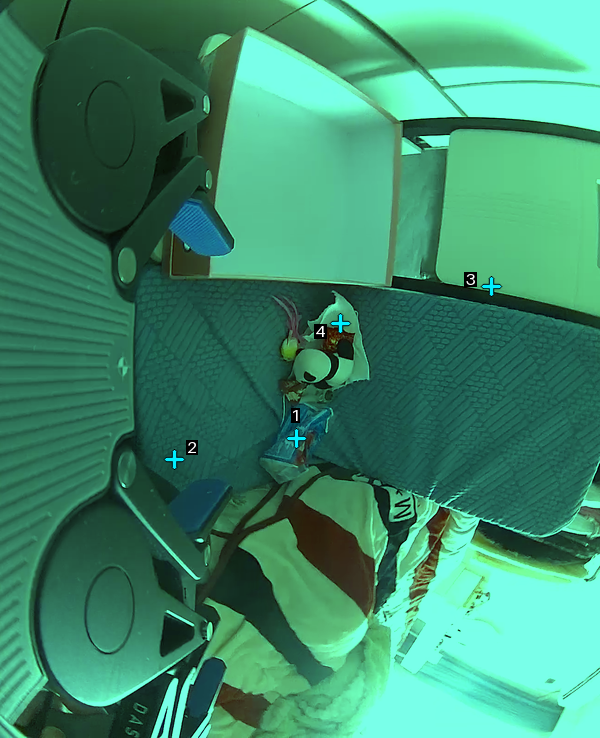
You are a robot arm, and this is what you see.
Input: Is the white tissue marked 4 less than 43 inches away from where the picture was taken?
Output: Yep.
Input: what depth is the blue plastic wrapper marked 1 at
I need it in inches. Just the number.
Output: 22.5
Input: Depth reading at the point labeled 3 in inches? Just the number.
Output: 18.6
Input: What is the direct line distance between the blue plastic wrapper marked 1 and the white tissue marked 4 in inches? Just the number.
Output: 8.3
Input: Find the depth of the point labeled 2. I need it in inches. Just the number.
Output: 18.3
